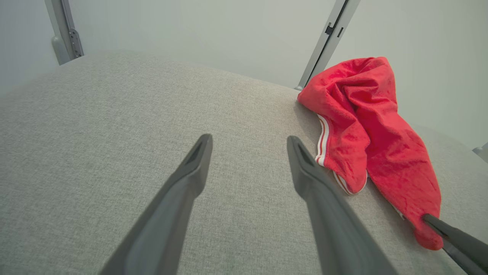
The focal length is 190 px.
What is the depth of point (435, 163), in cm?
35.0
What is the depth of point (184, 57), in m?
0.78
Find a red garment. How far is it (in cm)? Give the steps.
Position in the image: (370, 141)
Endpoints: (336, 179), (422, 141)
Apparent span = sqrt((422 - 336)^2 + (179 - 141)^2) = 94 px
True span: about 12.1 cm
Depth = focal length * true span / apparent span = 190 * 12.1 / 94 = 24.5 cm
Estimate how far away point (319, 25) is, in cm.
67.5
